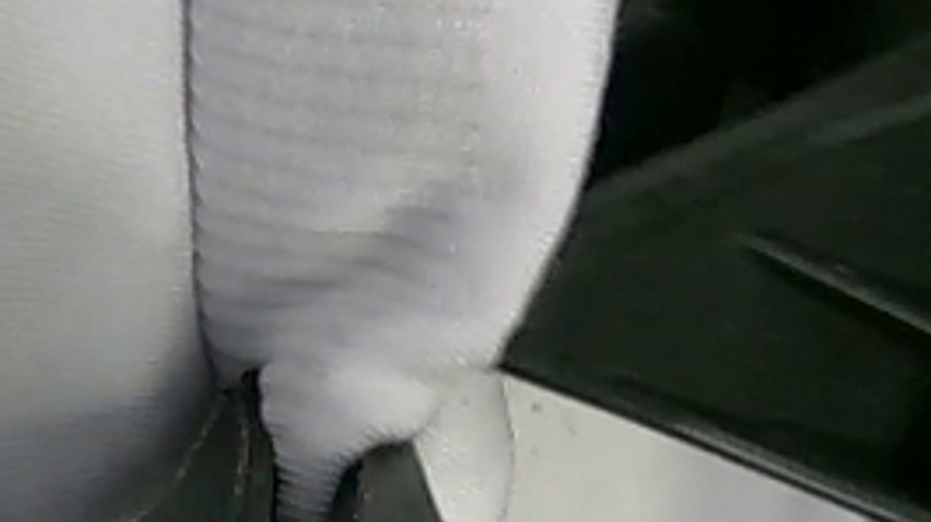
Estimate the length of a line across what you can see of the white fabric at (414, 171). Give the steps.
Physical span ≈ 4.0 cm
Endpoints: (194, 126), (572, 204)
Span in the image = √((572 - 194)² + (204 - 126)²) = 386 px
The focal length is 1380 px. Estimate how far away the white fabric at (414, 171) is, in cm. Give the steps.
Depth = focal length · physical span / span in the image = 1380 · 4.0 / 386 = 14.3 cm
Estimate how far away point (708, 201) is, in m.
0.148
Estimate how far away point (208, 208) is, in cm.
14.7
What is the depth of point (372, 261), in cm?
14.2
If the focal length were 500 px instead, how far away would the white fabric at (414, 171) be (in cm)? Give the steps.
Depth = focal length · physical span / span in the image = 500 · 4.0 / 386 = 5.2 cm
